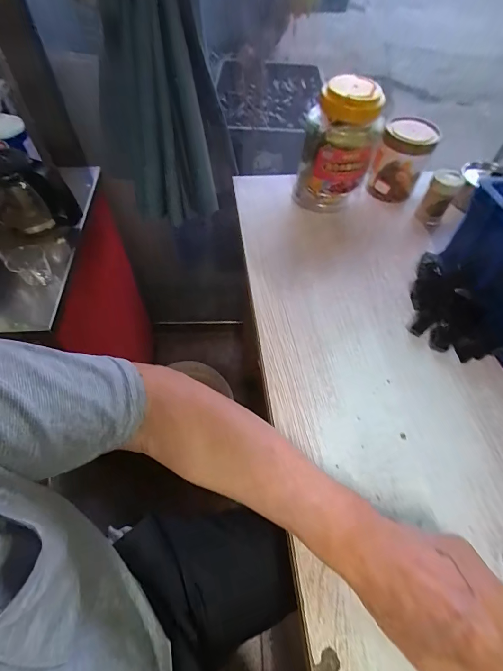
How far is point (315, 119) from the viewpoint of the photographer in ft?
1.572

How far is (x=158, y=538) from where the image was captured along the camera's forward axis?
1.365 ft

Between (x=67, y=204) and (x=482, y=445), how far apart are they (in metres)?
0.677

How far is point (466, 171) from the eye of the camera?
591 mm

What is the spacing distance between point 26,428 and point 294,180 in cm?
56.1

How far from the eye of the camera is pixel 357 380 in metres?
0.398

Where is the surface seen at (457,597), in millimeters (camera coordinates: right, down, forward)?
(138, 175, 222)

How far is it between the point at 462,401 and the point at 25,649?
1.436ft

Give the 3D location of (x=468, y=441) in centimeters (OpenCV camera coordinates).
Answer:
(23.4, 11.5, 35.8)

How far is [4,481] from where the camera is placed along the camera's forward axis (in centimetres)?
22.1

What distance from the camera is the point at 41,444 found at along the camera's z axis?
22.0 cm

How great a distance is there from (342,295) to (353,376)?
0.123 m

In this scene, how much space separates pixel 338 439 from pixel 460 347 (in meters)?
0.195

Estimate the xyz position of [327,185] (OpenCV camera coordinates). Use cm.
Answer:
(12.1, -23.8, 52.6)

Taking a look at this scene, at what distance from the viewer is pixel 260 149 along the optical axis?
107.9cm

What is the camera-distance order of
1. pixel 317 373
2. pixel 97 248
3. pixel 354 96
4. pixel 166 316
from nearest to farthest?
1. pixel 317 373
2. pixel 354 96
3. pixel 97 248
4. pixel 166 316

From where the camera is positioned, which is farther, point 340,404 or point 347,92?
point 347,92

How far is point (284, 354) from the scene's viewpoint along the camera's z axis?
41.3 centimetres

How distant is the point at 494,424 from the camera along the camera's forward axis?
37.2 cm

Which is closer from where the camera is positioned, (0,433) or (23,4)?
(0,433)

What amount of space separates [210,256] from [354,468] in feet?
2.569

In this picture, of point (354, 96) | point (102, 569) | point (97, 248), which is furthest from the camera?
point (97, 248)

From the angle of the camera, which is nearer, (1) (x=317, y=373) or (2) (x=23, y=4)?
(1) (x=317, y=373)
